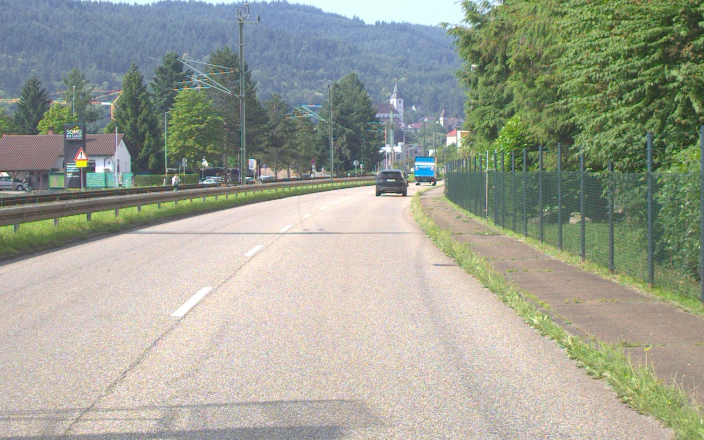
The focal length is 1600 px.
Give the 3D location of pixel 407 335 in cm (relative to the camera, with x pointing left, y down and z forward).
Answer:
(-51, 106, 1467)

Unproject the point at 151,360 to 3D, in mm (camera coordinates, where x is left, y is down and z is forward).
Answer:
(1585, 1100, 12600)

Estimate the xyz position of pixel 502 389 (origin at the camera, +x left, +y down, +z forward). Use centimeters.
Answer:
(-106, 118, 1129)

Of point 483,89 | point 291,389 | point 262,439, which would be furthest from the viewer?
point 483,89

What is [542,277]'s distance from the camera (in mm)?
21419

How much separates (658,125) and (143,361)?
32.2 ft

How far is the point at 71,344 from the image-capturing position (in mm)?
13691

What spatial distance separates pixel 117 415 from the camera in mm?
9902

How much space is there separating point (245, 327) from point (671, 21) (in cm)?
773

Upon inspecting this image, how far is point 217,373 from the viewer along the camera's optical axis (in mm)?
11992

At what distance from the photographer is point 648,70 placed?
2009 cm

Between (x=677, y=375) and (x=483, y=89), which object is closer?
(x=677, y=375)

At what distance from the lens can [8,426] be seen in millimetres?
9415

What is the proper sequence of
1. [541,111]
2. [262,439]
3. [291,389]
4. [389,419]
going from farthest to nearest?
[541,111] > [291,389] > [389,419] > [262,439]

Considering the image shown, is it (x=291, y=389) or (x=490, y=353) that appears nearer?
(x=291, y=389)

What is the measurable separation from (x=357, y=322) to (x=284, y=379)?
4.38 m

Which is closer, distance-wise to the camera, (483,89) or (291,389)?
(291,389)

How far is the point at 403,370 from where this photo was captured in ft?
39.9

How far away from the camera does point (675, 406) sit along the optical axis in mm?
9882

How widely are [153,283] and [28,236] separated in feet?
24.9

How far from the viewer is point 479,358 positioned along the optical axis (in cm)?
1302

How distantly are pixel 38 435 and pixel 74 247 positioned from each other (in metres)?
20.4

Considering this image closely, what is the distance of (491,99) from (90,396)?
146ft
